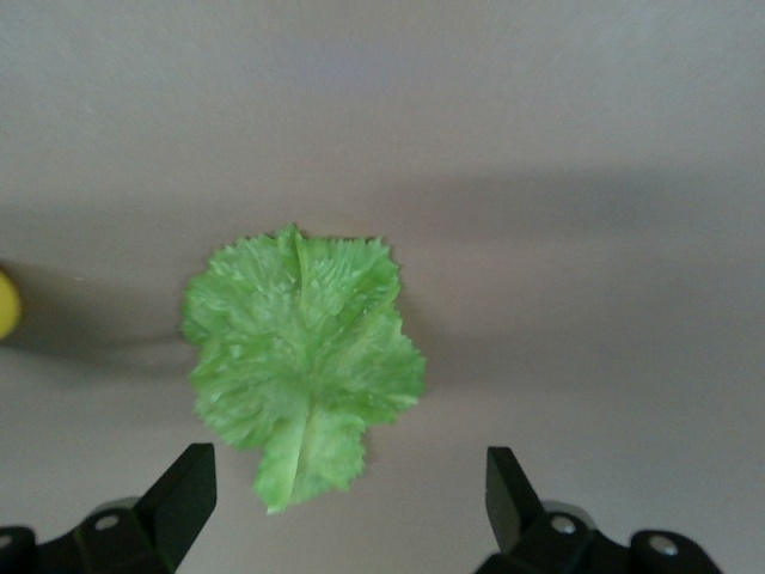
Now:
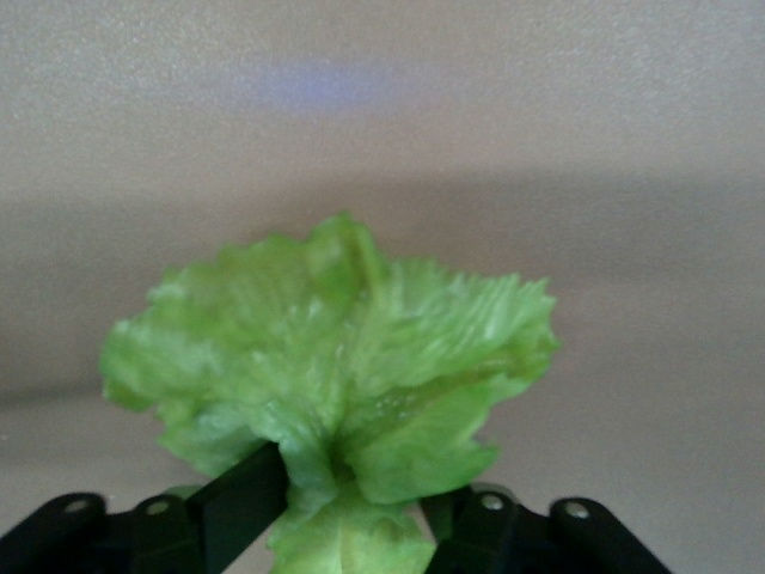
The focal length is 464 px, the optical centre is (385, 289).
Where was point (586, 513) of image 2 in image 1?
on the gripper
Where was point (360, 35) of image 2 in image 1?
[351, 134]
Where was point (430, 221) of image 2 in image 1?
[394, 235]
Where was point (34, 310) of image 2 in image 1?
[167, 289]
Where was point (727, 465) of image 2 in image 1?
[584, 379]
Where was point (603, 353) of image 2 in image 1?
[500, 310]
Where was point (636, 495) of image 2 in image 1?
[529, 399]
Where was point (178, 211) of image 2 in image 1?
[250, 231]
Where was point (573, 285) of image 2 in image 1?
[479, 269]
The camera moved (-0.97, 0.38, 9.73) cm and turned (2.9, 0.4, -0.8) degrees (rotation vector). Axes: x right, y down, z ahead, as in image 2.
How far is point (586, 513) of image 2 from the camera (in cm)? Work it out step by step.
In image 1: it moves with the camera, so can't triangulate
Depth: about 10.3 cm
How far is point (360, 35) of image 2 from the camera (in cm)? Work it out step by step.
In image 1: (351, 134)
Lens distortion: small
With the camera's turn undone = (351, 134) rotated by (-2.9, -0.4, 0.8) degrees = (350, 159)
Parallax in y = 159 - 35 = 124 px
Pixels from centre = 159 - 289 = -130 px
Depth = (focal length * move down - pixels from centre * move ahead) / parallax = (464 * 0.38 - (-130) * 9.73) / 124 = (176.32 - (-1264.9)) / 124 = 1441.22 / 124 = 11.6 cm
